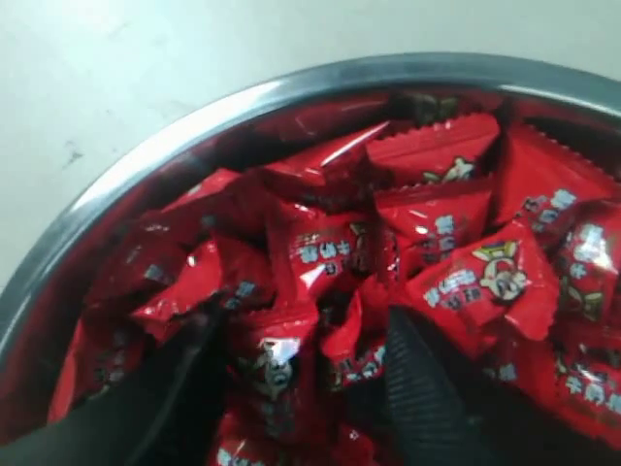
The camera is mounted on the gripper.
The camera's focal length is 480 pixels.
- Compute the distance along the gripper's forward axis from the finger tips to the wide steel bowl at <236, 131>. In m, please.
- Still 0.018m.
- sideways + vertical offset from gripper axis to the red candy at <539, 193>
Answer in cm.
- The gripper should go 5.6cm right and 3.6cm up.
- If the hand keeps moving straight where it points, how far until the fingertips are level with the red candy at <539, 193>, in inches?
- 0.3in forward.
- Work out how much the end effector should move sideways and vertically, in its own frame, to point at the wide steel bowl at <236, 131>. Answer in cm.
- You'd move 1.8cm left and 4.9cm up.
